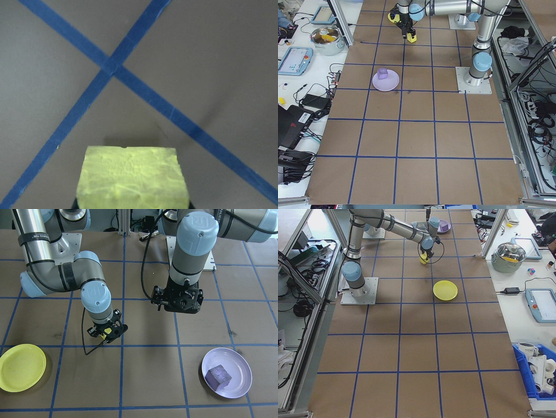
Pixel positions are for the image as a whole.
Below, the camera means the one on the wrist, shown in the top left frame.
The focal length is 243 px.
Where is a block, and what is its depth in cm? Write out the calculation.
Pixel: (132, 188)
Edges: (76, 192), (187, 192)
Apparent size = 187 - 76 = 111 px
True size ≈ 5.7 cm
Distance = focal length × true size / apparent size = 243 × 5.7 / 111 = 12.5 cm
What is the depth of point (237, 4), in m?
0.155
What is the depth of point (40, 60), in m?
0.178
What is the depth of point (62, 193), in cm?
20.6
